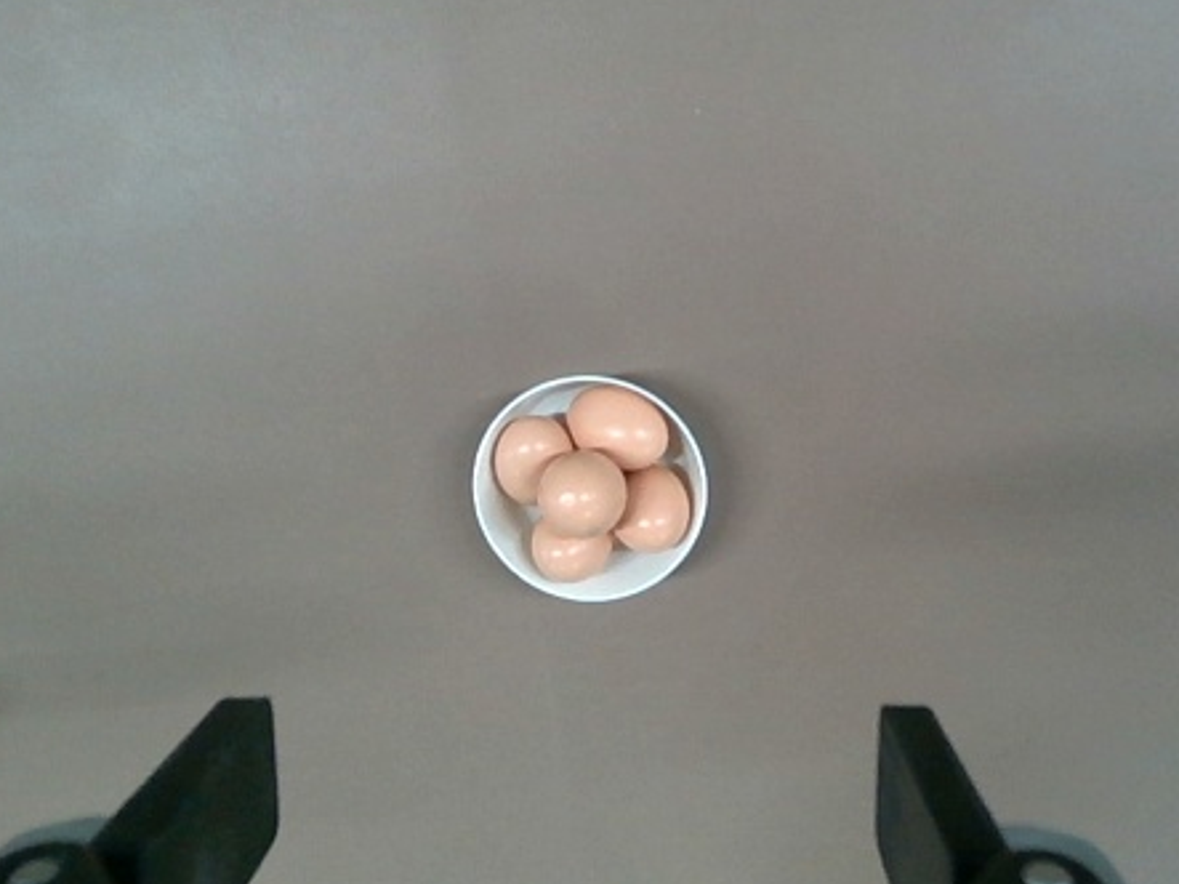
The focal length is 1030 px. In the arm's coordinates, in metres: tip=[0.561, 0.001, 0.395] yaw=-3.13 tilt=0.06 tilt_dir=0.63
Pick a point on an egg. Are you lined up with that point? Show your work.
Egg: pixel (613, 422)
Going straight down, the gripper lands at: (660, 354)
Gap right in the picture: about -0.022 m
Gap up in the picture: about -0.028 m
Picture right, in the arm's axes = (cos(yaw), sin(yaw)) = (cos(-3.13), sin(-3.13)) = (-1.000, -0.012)
Picture up, in the arm's axes = (-sin(yaw), cos(yaw)) = (0.012, -1.000)
Move = gap right * picture right + gap up * picture up = -0.022 * (-1.000, -0.012) + (-0.028) * (0.012, -1.000) = (0.022, 0.028) m
Target = tip + move = (0.561, 0.001) + (0.022, 0.028) = (0.583, 0.029) m
Distance to move = sqrt(0.022^2 + 0.028^2) = 0.036 m
Lined up (within 0.02 m)? 0.036 >= 0.02, so no
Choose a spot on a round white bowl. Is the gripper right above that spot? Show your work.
Round white bowl: pixel (632, 573)
Going straight down, the gripper lands at: (660, 354)
Gap right in the picture: about -0.014 m
Gap up in the picture: about -0.108 m
Picture right, in the arm's axes = (cos(yaw), sin(yaw)) = (cos(-3.13), sin(-3.13)) = (-1.000, -0.012)
Picture up, in the arm's axes = (-sin(yaw), cos(yaw)) = (0.012, -1.000)
Move = gap right * picture right + gap up * picture up = -0.014 * (-1.000, -0.012) + (-0.108) * (0.012, -1.000) = (0.013, 0.108) m
Target = tip + move = (0.561, 0.001) + (0.013, 0.108) = (0.574, 0.109) m
Distance to move = sqrt(0.013^2 + 0.108^2) = 0.109 m
Lined up (within 0.02 m)? 0.109 >= 0.02, so no
